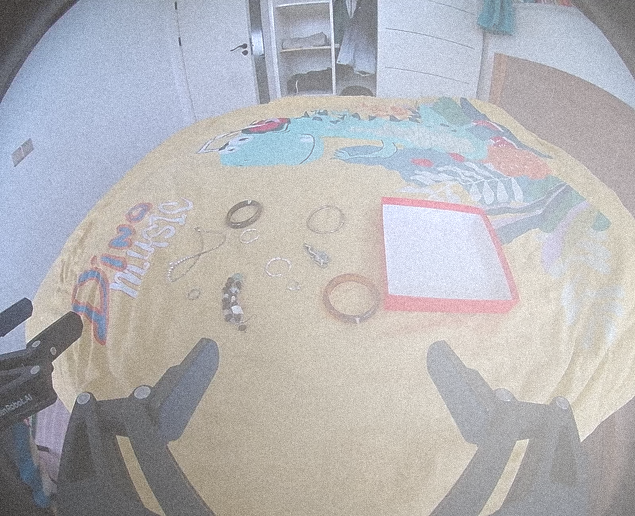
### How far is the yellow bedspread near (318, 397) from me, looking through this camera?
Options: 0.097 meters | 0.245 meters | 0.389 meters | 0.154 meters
0.245 meters

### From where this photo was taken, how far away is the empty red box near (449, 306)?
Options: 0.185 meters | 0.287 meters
0.287 meters

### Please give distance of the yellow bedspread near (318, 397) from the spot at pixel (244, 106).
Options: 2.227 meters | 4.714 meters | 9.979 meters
2.227 meters

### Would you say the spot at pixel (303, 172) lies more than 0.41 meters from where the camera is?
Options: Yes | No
Yes

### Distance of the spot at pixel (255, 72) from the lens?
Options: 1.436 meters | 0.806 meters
1.436 meters

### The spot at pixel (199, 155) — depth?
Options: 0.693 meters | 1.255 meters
0.693 meters

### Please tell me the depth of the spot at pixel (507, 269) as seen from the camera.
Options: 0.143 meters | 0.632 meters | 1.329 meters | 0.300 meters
0.300 meters

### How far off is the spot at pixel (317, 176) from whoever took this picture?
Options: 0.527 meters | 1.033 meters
0.527 meters

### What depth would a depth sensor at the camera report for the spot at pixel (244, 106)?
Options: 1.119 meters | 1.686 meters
1.686 meters

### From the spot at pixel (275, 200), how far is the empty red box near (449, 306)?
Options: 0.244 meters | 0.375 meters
0.375 meters

